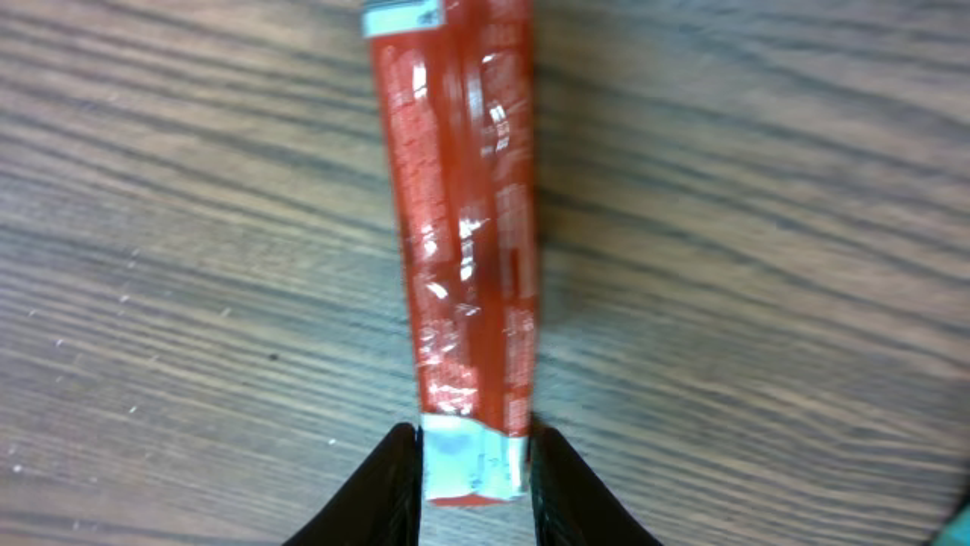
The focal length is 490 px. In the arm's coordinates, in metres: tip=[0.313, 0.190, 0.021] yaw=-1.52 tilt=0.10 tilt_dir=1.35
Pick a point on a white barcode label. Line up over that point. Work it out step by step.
White barcode label: at (473, 455)
Where the gripper would land: (486, 405)
Error right in the image ≈ -0.003 m
Error up in the image ≈ -0.012 m
Image right, in the arm's axes = (cos(yaw), sin(yaw)) = (cos(-1.52), sin(-1.52)) = (0.051, -0.999)
Image up, in the arm's axes = (-sin(yaw), cos(yaw)) = (0.999, 0.051)
Move = error right × image right + error up × image up = -0.003 × (0.051, -0.999) + (-0.012) × (0.999, 0.051) = (-0.012, 0.002) m
New position = tip + move = (0.313, 0.190) + (-0.012, 0.002) = (0.301, 0.192) m
Length of the move = √((-0.012)² + 0.002²) = 0.012 m
Lined up before the move (within 0.02 m)? 0.012 < 0.02, so yes
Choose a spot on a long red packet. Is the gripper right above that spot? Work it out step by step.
Long red packet: at (449, 44)
Where the gripper would land: (486, 405)
Error right in the image ≈ -0.008 m
Error up in the image ≈ 0.073 m
Image right, in the arm's axes = (cos(yaw), sin(yaw)) = (cos(-1.52), sin(-1.52)) = (0.051, -0.999)
Image up, in the arm's axes = (-sin(yaw), cos(yaw)) = (0.999, 0.051)
Move = error right × image right + error up × image up = -0.008 × (0.051, -0.999) + 0.073 × (0.999, 0.051) = (0.073, 0.012) m
New position = tip + move = (0.313, 0.190) + (0.073, 0.012) = (0.386, 0.202) m
Length of the move = √(0.073² + 0.012²) = 0.074 m
Lined up (within 0.02 m)? 0.074 ≥ 0.02, so no
